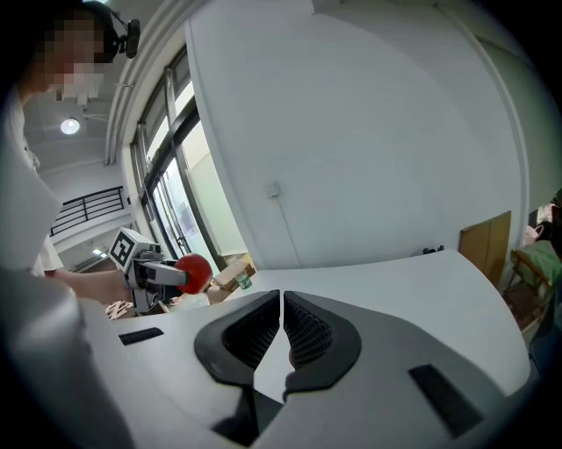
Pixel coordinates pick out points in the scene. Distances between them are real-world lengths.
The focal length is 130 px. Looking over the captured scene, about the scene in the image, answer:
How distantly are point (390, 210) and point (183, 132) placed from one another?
2.285 meters

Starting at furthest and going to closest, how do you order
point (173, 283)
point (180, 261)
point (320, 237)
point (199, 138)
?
point (199, 138)
point (320, 237)
point (180, 261)
point (173, 283)

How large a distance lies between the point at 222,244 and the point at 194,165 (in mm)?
1040

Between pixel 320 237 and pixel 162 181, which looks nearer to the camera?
pixel 320 237

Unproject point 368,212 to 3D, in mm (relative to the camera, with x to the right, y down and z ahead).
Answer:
(434, -60, 604)

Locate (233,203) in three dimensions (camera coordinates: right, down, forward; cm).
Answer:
(-34.0, -14.9, 87.9)

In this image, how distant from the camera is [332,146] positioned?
0.576m

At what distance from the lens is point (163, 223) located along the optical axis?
2.057 m

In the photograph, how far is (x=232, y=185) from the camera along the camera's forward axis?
0.849 metres

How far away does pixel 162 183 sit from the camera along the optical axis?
1.729 meters

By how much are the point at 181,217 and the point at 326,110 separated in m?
2.185

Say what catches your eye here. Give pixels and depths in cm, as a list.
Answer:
- apple (194,271): 19.8 cm

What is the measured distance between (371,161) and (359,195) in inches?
6.92

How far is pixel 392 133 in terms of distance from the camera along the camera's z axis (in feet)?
1.456

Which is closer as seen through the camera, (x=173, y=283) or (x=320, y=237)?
(x=173, y=283)

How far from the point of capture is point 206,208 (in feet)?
4.836

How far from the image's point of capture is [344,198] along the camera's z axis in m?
0.630

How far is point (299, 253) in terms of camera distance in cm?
82.1
